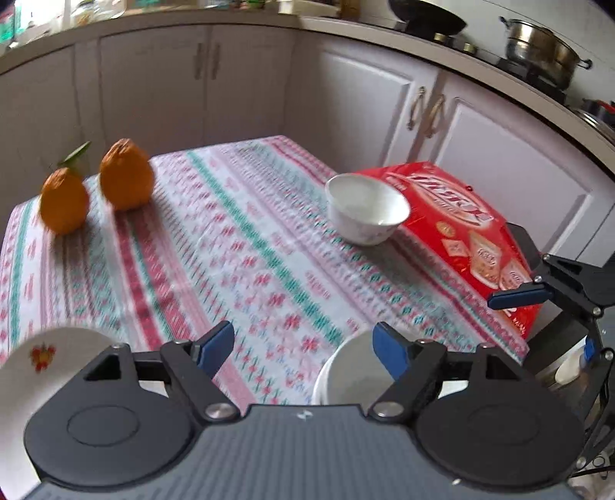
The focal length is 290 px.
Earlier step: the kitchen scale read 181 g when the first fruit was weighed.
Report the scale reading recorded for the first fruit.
The scale read 181 g for the first fruit.
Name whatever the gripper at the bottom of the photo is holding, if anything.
Nothing that can be seen
Of the spot at pixel (213,314) and the spot at pixel (134,194), which has the smaller depth? Tell me briefly.
The spot at pixel (213,314), it seems.
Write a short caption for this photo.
A robot gripper reaches over a kitchen table with a patterned cloth, fruit and white dishes.
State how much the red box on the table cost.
I can't tell what the red box cost from a photo.
